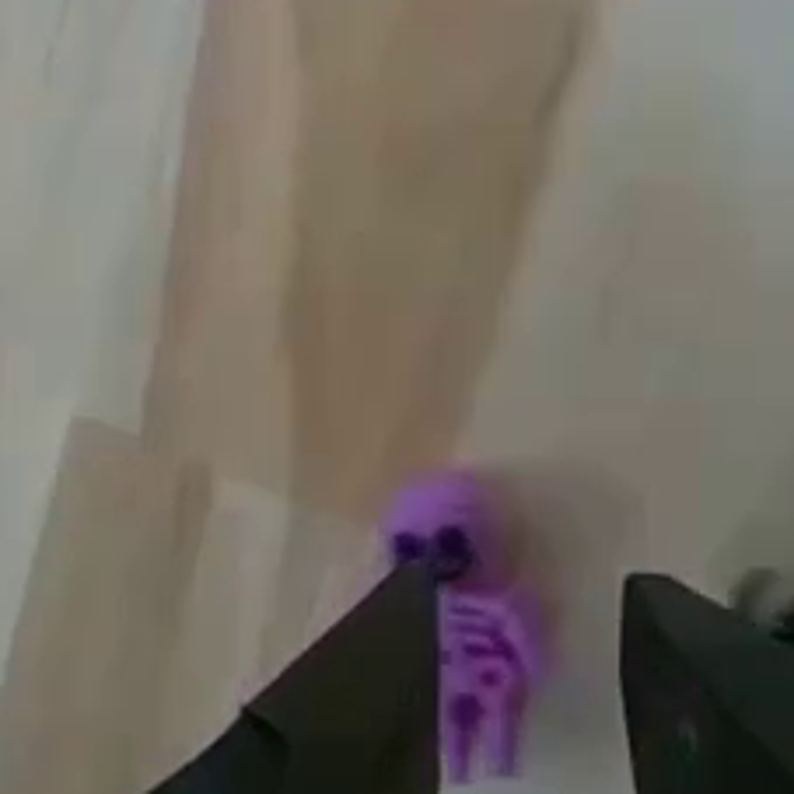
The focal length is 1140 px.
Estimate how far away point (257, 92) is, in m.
0.12
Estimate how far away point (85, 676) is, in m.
0.14
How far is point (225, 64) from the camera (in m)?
0.12
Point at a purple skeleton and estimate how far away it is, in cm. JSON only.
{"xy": [470, 624], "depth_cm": 13.0}
